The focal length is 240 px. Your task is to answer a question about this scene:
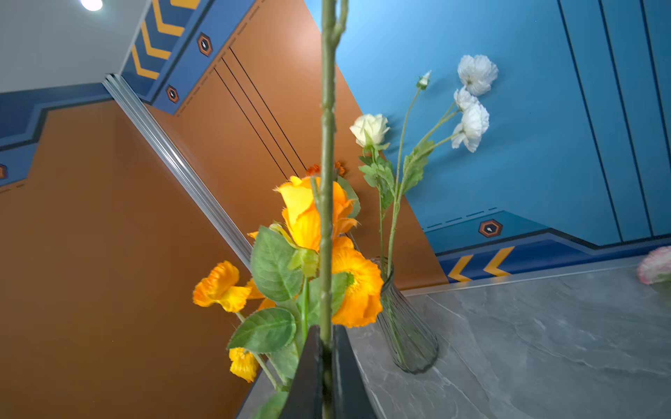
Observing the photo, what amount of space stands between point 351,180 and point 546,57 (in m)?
0.399

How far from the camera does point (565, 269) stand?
1.599 ft

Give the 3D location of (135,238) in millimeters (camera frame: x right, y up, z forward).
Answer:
(-534, -94, 655)

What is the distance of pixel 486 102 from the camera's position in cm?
42.3

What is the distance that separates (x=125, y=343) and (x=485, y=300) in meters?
0.856

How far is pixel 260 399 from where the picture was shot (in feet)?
2.148

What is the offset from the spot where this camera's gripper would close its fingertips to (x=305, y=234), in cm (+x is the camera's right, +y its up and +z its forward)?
(-1.7, 2.6, 9.3)

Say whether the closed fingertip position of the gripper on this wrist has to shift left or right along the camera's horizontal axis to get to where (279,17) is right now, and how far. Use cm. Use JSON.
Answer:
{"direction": "left", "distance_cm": 9.7}

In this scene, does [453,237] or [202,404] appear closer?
[453,237]

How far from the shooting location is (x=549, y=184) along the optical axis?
17.50 inches

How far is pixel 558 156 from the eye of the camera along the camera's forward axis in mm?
421

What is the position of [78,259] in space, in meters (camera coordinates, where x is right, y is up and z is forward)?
(-0.591, -0.128, 0.559)

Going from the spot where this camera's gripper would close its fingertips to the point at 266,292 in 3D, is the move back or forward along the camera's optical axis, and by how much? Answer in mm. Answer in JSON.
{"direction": "forward", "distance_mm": 99}

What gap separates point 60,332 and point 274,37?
753 mm

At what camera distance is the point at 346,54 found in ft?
1.536

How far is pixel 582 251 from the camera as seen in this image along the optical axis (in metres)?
0.476

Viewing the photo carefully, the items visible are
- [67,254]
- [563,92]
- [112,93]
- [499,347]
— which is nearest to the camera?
[563,92]

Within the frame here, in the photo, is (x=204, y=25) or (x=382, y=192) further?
(x=204, y=25)

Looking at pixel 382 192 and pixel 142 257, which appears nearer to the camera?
pixel 382 192

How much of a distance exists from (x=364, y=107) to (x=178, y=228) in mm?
660

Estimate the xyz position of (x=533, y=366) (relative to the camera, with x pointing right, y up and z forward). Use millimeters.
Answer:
(337, -251, 384)

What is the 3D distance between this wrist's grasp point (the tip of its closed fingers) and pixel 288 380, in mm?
132

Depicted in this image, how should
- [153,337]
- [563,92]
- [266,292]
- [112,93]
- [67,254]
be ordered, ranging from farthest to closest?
[112,93] > [153,337] > [67,254] > [563,92] > [266,292]

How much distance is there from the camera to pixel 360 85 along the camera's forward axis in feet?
1.597

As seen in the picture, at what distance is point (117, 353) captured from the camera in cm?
56.3

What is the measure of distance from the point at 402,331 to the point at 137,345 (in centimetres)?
64.9

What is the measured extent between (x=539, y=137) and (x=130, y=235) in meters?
0.968
